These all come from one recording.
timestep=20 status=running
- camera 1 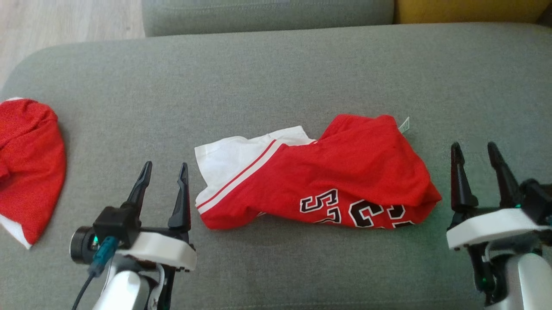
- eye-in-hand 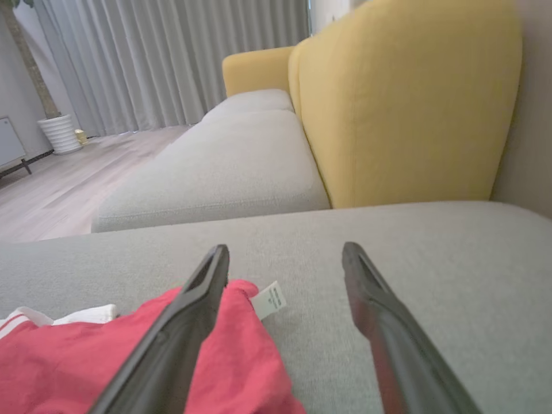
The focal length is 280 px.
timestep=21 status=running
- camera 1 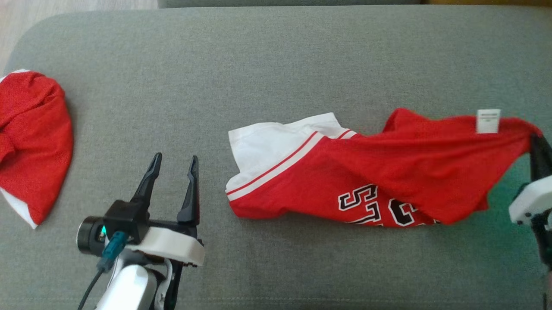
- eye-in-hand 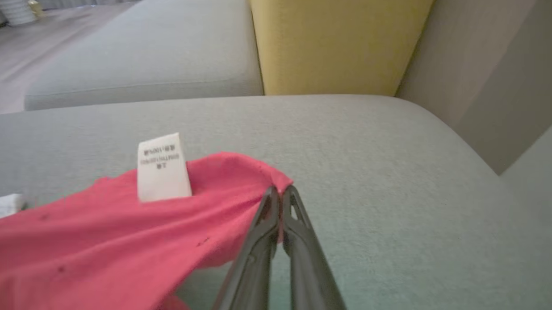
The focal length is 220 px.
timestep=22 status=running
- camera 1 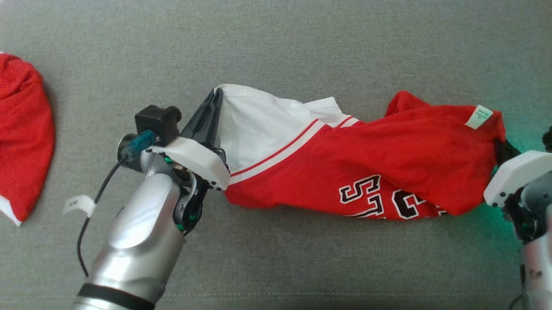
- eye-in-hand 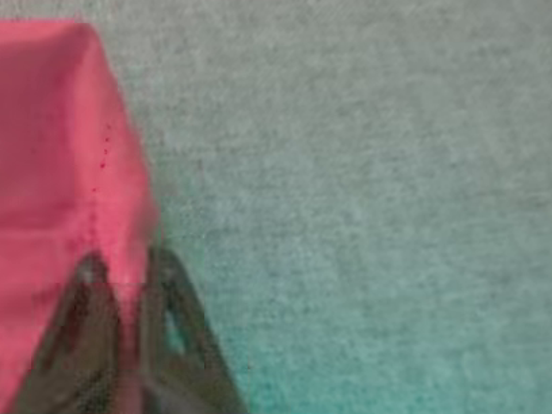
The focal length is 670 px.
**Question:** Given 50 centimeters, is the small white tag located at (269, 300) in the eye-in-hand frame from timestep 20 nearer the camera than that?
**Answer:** yes

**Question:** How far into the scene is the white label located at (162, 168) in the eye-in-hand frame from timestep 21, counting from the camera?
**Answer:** 11.1 centimeters

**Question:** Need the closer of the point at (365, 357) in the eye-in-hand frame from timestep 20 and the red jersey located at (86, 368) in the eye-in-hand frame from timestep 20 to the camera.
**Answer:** the red jersey located at (86, 368) in the eye-in-hand frame from timestep 20

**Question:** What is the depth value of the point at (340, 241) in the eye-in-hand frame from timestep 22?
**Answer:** 11.4 centimeters

